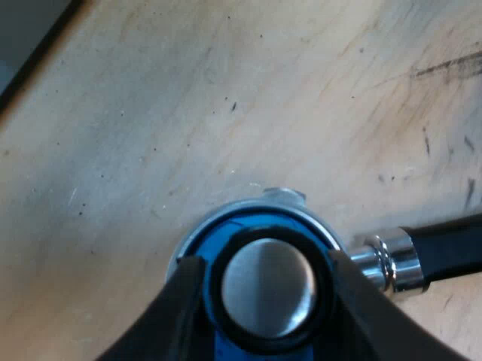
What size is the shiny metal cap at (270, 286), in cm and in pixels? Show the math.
Actual size ≈ 1.8 cm
Endpoints: (235, 322), (302, 255)
Size in the image = √((302 − 235)² + (322 − 255)²) = 95 px
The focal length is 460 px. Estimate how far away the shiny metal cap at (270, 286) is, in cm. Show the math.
Distance = focal length × actual size ÷ size in the image = 460 × 1.8 ÷ 95 = 8.7 cm
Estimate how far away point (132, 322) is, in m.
0.16
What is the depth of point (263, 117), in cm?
17.3
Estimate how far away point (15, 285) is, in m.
0.15
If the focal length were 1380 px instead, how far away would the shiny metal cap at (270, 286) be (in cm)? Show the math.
Distance = focal length × actual size ÷ size in the image = 1380 × 1.8 ÷ 95 = 26.1 cm
